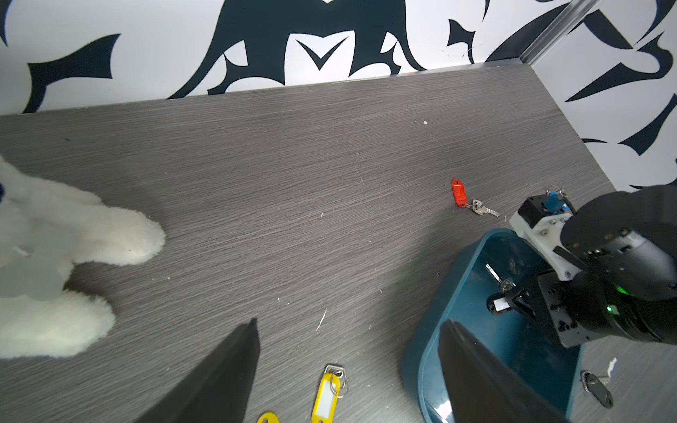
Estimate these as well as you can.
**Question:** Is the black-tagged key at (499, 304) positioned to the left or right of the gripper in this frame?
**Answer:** right

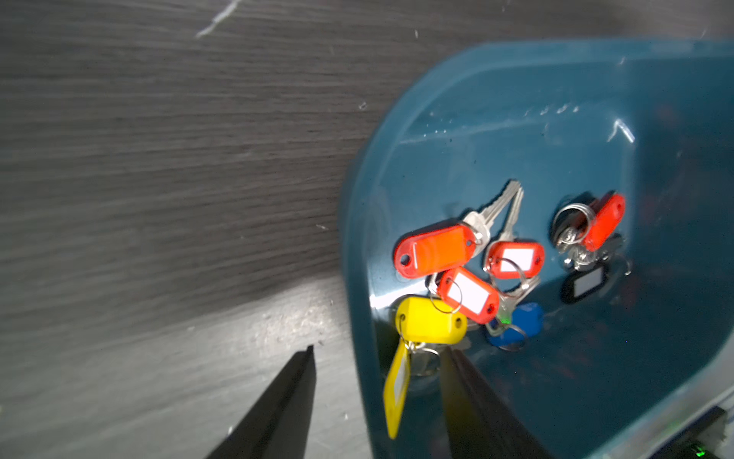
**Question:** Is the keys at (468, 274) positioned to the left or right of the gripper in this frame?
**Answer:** right

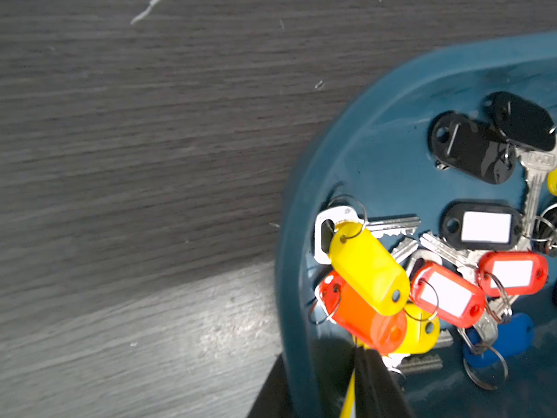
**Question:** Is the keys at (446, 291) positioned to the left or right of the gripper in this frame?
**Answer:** right

